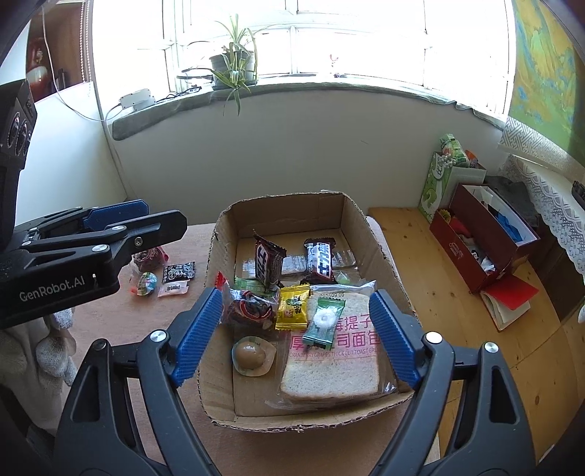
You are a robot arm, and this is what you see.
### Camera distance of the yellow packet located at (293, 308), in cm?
18.7 cm

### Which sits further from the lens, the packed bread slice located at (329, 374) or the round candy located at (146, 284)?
the round candy

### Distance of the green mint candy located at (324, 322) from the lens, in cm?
17.7 cm

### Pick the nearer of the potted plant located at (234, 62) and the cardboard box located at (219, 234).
the cardboard box

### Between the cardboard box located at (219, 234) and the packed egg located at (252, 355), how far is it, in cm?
14.5 cm

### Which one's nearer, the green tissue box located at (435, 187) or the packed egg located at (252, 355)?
the packed egg

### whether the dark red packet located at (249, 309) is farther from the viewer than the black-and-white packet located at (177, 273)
no

